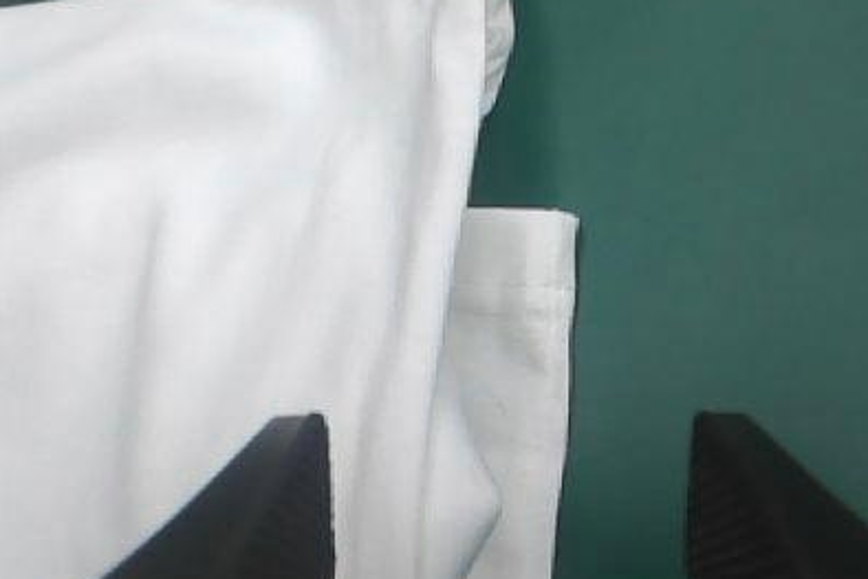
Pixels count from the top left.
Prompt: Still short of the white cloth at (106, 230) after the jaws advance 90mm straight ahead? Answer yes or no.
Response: yes

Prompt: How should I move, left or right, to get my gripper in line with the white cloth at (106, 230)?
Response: left

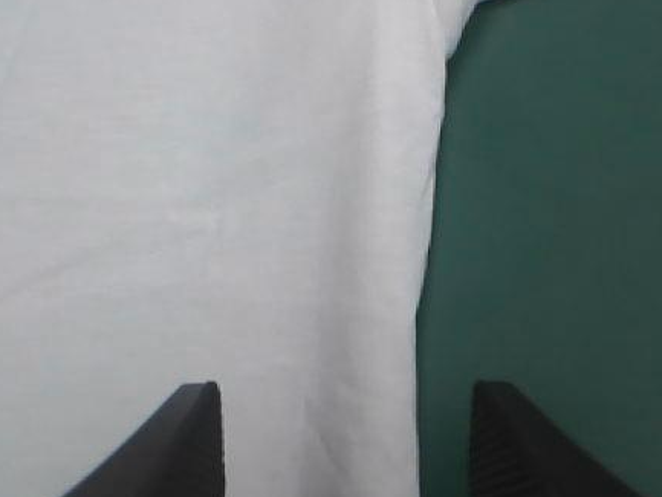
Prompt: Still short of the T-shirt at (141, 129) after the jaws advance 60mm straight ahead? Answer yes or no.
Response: yes

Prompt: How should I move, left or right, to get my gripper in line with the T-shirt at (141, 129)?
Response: left

